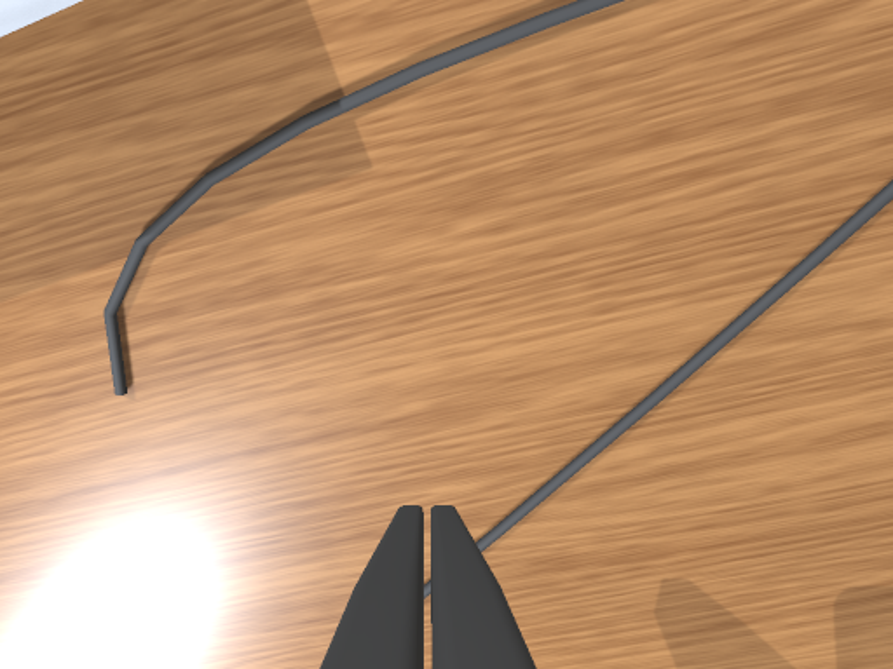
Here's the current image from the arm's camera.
Q: how much to nudge the hand left or right for pixel (595,485)
A: 4.9 centimetres right
Q: Compare pixel (421,244) and pixel (119,0): which is nearer the fingertips?
A: Pixel (421,244)
Q: If the end effector travels 5 centimetres straight along where it's pointed, does it stop short of pixel (595,485)?
A: Yes
